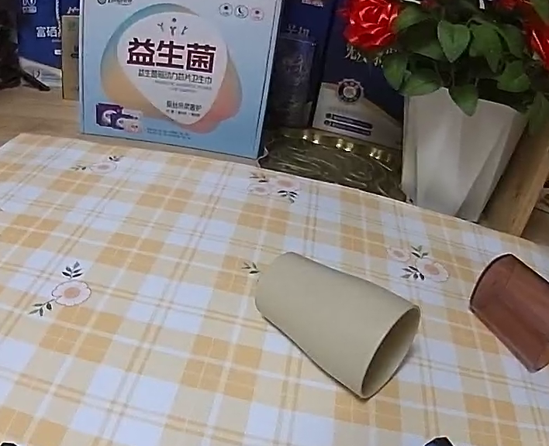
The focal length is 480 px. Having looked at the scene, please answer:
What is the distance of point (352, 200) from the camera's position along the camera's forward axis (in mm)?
569

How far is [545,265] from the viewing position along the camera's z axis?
1.789 ft

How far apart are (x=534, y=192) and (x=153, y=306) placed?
1.580 feet

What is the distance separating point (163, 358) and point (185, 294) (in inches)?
2.76

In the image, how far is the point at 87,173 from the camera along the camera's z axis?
518mm

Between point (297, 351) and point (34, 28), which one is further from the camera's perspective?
point (34, 28)

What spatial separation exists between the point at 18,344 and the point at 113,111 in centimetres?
45.0

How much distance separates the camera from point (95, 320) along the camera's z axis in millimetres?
329

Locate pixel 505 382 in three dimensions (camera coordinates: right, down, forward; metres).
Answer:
(0.198, 0.125, 0.353)

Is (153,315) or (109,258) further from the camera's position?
(109,258)

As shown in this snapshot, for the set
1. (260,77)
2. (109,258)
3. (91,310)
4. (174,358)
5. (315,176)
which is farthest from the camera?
(315,176)

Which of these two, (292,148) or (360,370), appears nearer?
(360,370)

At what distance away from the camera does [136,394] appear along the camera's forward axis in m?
0.280

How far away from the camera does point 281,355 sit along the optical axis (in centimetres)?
33.4

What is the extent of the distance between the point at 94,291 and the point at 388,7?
409 millimetres

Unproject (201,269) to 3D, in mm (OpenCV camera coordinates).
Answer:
(-62, 40, 403)

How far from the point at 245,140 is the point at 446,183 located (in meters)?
0.279

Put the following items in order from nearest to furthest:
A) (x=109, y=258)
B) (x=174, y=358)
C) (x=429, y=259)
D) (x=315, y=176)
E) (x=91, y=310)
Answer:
(x=174, y=358), (x=91, y=310), (x=109, y=258), (x=429, y=259), (x=315, y=176)

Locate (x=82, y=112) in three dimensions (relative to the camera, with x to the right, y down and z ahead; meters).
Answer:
(-0.281, -0.175, 0.667)

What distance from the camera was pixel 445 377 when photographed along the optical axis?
1.139ft

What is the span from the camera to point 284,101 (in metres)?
0.774

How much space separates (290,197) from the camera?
54.6 centimetres

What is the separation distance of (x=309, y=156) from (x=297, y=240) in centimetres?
28.3
